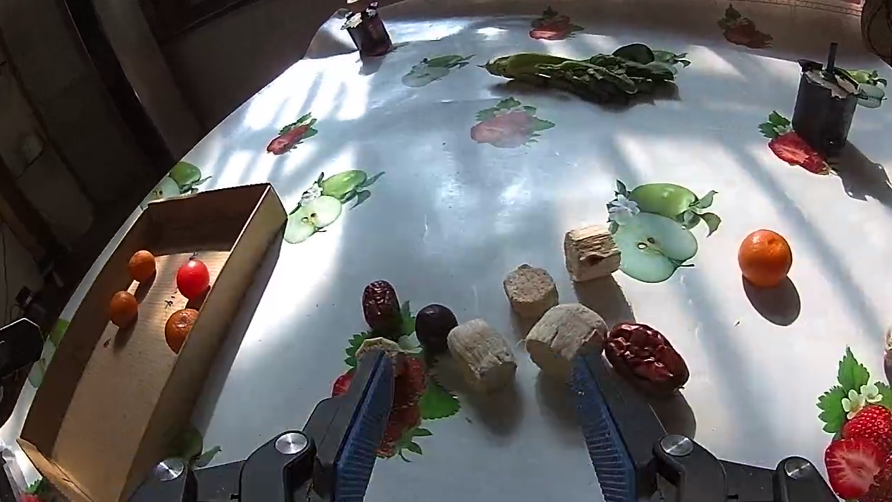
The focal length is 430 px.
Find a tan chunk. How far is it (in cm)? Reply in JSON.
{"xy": [590, 248], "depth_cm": 22.7}
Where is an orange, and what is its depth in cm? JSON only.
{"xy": [762, 254], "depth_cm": 20.3}
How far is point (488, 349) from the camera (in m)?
0.20
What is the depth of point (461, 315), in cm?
24.7
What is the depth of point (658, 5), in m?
0.49
